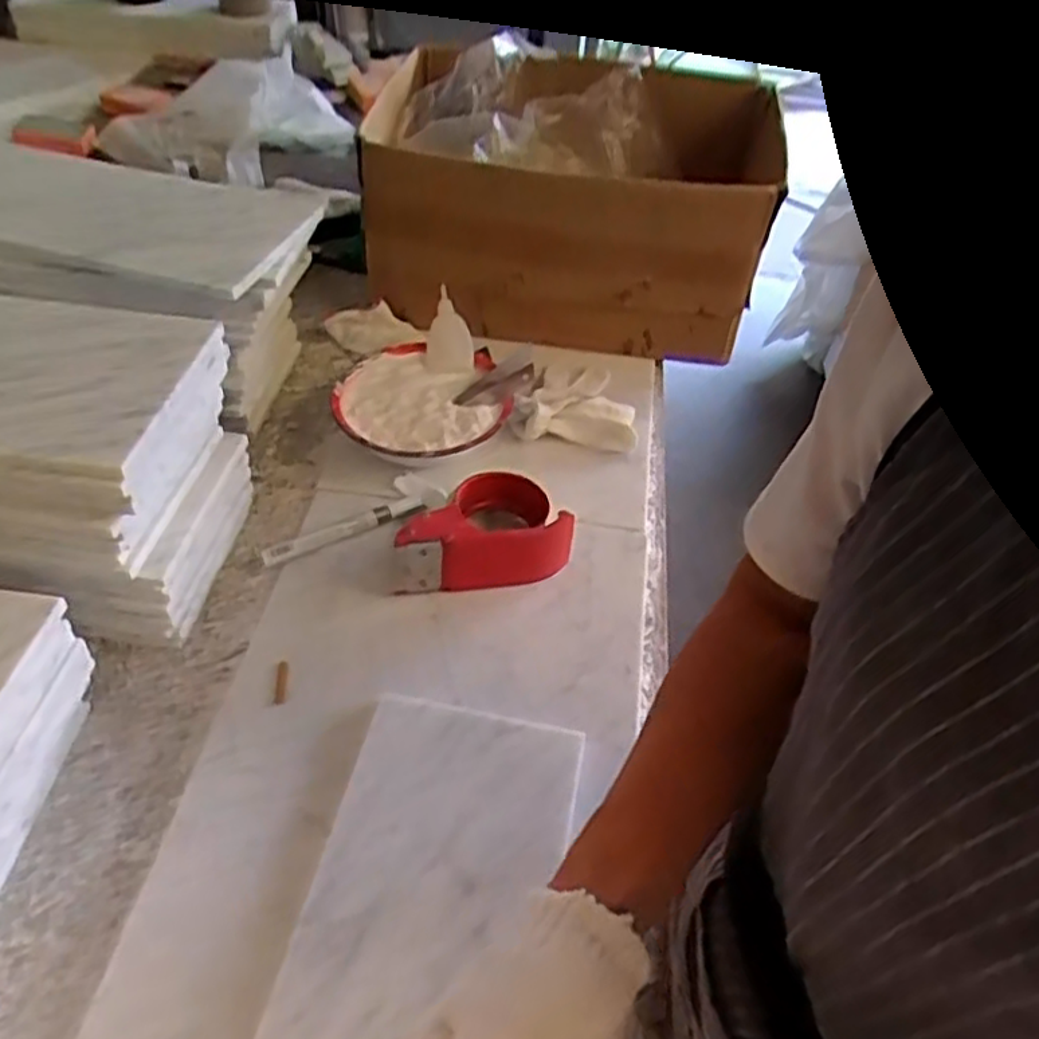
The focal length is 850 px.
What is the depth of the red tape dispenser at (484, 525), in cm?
70.7
